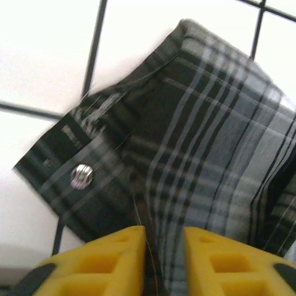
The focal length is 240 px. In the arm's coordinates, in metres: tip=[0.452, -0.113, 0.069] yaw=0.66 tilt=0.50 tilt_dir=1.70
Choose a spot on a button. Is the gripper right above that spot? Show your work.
Button: at (80, 175)
Spot straight below the gripper: (139, 205)
Error right in the image: about -0.032 m
Error up in the image: about 0.017 m
Image right, in the arm's axes = (cos(yaw), sin(yaw)) = (cos(0.66), sin(0.66)) = (0.790, 0.613)
Image up, in the arm's axes = (-sin(yaw), cos(yaw)) = (-0.613, 0.790)
Move = error right * image right + error up * image up = -0.032 * (0.790, 0.613) + 0.017 * (-0.613, 0.790) = (-0.036, -0.006) m
New position = tip + move = (0.452, -0.113) + (-0.036, -0.006) = (0.416, -0.119) m
Distance to move = sqrt((-0.036)^2 + (-0.006)^2) = 0.036 m
Lined up (within 0.02 m)? 0.036 >= 0.02, so no
